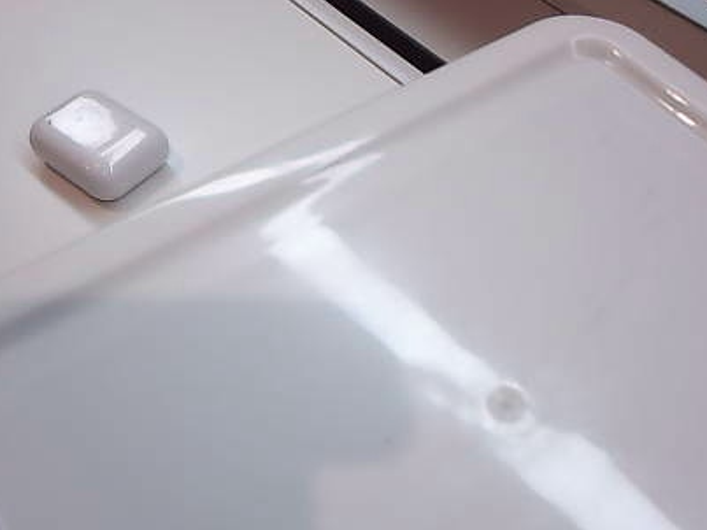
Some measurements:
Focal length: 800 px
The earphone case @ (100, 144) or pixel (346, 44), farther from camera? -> pixel (346, 44)
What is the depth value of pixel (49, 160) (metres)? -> 0.355 m
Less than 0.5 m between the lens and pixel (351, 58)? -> yes
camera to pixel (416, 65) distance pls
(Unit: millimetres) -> 413 mm
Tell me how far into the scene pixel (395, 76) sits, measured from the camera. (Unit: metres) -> 0.408 m
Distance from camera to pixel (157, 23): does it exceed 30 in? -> no
